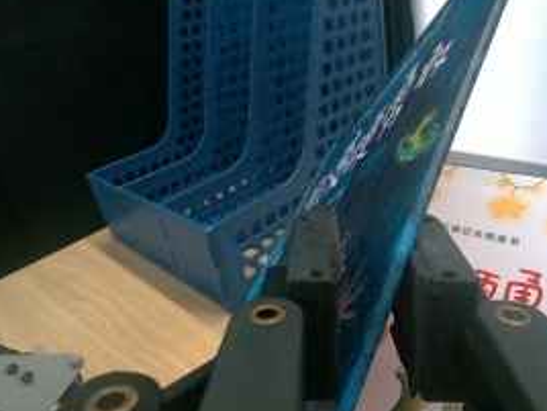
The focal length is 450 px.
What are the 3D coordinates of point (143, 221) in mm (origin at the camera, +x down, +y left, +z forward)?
(17, 129, 468)

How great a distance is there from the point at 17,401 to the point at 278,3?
0.420 m

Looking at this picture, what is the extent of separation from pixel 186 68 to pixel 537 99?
5.113ft

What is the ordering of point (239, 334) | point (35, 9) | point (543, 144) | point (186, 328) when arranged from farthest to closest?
1. point (543, 144)
2. point (35, 9)
3. point (186, 328)
4. point (239, 334)

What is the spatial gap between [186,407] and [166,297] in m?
0.397

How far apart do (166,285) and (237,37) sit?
0.971 feet

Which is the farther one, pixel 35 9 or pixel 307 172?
pixel 35 9

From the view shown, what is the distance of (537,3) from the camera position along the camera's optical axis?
151.5 cm

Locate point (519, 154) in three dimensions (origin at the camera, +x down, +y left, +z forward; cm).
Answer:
(-21.5, -103.2, 175.8)

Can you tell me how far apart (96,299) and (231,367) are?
0.453m

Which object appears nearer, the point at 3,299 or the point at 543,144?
the point at 3,299

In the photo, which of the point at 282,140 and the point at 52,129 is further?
the point at 52,129

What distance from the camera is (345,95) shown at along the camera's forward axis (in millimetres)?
438

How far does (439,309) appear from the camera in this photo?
7.1 centimetres

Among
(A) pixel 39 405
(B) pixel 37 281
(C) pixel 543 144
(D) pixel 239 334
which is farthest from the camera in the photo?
(C) pixel 543 144

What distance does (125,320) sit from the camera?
432 millimetres

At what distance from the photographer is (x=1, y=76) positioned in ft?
3.629

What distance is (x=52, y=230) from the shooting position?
123.8 cm

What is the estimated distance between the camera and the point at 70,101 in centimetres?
120.3

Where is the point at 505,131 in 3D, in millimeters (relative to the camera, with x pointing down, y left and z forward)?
(-310, -974, 1770)

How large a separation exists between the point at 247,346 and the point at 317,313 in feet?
0.054

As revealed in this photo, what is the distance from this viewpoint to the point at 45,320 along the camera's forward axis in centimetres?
46.1

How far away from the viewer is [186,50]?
0.593 metres
